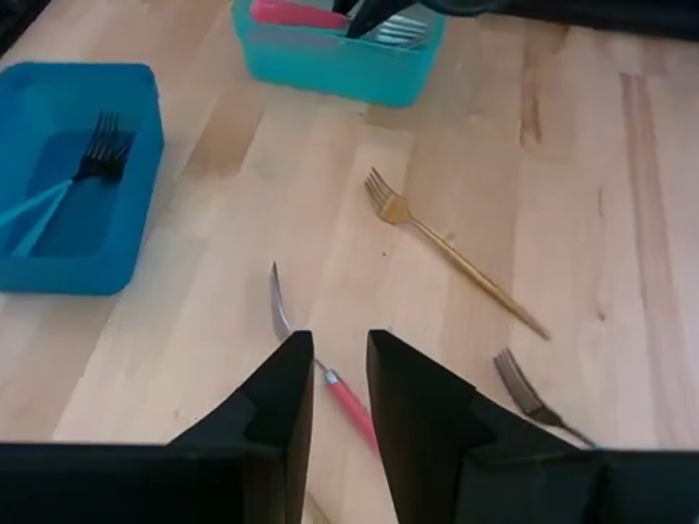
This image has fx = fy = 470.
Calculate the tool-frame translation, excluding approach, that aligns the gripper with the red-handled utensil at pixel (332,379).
0.014 meters to the right, 0.118 meters down
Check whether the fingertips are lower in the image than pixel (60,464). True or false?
False
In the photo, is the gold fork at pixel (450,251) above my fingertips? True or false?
True
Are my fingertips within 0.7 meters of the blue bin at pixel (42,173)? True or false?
True
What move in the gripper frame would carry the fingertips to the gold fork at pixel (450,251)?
0.110 meters to the right, 0.058 meters down, 0.252 meters forward
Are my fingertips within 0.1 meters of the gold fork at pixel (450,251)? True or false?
False
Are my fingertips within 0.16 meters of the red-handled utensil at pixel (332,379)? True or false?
False
